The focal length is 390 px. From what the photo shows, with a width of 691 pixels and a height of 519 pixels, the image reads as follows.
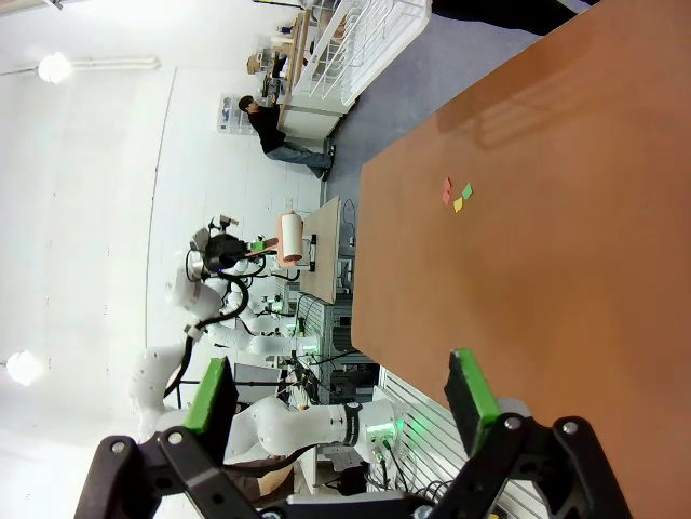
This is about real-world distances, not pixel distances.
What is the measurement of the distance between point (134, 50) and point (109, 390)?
356.4 cm

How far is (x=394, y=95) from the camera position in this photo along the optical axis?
287.6 centimetres

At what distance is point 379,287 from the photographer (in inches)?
44.81

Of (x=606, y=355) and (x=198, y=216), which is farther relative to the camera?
(x=198, y=216)

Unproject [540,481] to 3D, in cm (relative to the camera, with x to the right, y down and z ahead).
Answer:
(5.6, 6.2, 9.1)

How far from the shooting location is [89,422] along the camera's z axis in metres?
3.290

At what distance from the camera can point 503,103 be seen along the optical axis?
0.584 meters

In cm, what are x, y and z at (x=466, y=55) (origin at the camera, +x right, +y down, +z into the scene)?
(66.9, -117.1, 188.1)

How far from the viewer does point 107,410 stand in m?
3.375

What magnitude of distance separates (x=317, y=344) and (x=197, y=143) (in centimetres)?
276.1

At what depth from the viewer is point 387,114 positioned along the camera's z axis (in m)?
3.035

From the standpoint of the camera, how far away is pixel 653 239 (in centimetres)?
31.0

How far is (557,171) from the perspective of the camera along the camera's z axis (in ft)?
1.511

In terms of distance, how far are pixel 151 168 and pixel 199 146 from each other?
544 mm

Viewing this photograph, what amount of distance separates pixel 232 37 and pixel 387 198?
320.6cm

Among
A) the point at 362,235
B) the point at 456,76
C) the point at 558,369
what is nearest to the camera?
the point at 558,369

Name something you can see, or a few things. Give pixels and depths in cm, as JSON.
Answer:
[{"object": "table", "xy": [561, 304], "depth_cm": 44.2}, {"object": "coloured scraps", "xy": [458, 208], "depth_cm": 72.5}]

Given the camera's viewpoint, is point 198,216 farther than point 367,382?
Yes
